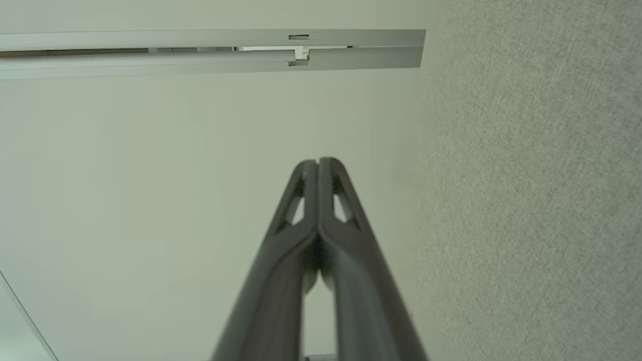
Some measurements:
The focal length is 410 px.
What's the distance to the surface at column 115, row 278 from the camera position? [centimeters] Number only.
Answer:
106.9
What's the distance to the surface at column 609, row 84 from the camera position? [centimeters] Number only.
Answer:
16.7
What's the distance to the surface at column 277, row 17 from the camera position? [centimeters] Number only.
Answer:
67.0
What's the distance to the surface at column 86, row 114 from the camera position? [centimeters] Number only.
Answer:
76.8
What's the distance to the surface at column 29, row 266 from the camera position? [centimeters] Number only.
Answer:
101.7
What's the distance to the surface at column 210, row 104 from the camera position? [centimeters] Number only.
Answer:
77.3
